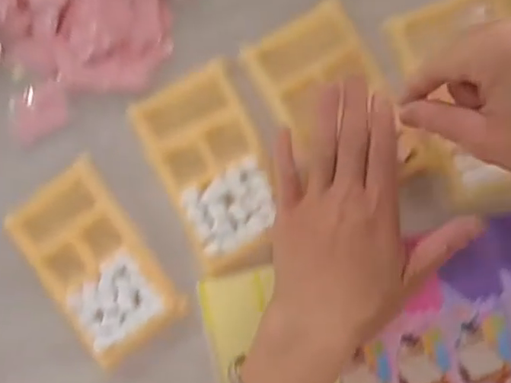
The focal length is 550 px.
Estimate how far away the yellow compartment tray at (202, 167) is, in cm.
38.6
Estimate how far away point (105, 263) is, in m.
0.382
